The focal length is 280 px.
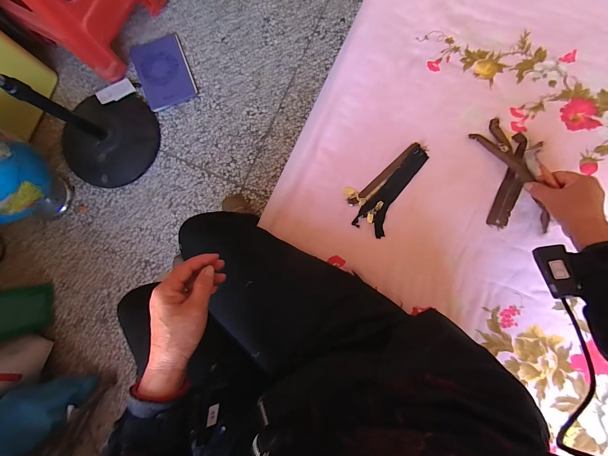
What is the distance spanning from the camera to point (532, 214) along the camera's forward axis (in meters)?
0.474

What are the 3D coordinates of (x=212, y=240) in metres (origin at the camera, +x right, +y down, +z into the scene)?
(-0.165, 0.023, 0.501)

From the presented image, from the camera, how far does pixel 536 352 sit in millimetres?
459

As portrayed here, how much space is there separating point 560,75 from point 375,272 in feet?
1.559

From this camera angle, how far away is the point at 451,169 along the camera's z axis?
1.622ft

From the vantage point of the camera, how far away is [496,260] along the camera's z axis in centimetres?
48.3

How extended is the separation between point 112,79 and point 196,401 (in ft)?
3.915

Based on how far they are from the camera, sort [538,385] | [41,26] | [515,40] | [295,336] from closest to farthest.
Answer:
[295,336] → [538,385] → [515,40] → [41,26]

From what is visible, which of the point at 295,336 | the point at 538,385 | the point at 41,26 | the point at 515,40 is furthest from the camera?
the point at 41,26

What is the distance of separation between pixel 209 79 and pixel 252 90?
0.169 m

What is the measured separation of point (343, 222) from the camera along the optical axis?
52.0cm

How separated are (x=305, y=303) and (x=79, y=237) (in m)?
0.989

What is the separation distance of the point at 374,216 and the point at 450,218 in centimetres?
13.2

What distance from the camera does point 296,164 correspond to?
53.9cm

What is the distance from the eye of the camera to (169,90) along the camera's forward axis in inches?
39.93

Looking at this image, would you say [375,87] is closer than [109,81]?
Yes

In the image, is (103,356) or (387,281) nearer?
(387,281)

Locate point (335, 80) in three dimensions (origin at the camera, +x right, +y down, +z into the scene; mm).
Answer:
(61, -285, 530)

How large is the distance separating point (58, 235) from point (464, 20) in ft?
4.450

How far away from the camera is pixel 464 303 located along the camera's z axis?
0.480m

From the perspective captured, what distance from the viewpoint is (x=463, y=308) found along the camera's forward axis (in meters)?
0.479

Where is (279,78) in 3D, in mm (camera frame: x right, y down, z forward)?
(-89, -545, 1007)

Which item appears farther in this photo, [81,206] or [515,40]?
[81,206]
